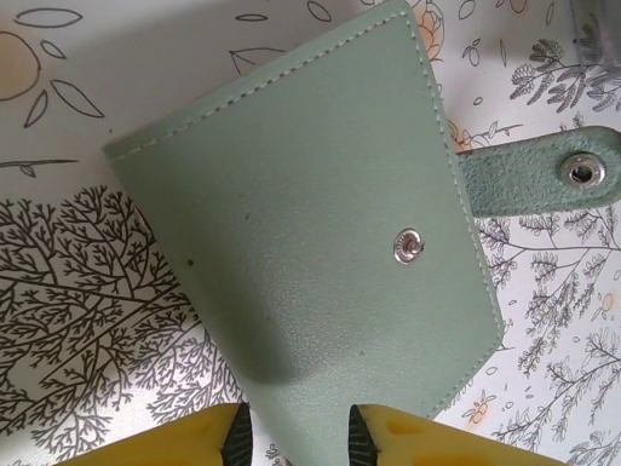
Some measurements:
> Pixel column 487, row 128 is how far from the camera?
159 mm
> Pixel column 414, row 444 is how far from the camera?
71 mm
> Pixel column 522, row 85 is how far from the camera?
166 mm
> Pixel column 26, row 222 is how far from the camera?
88 mm
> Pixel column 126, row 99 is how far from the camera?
96 mm
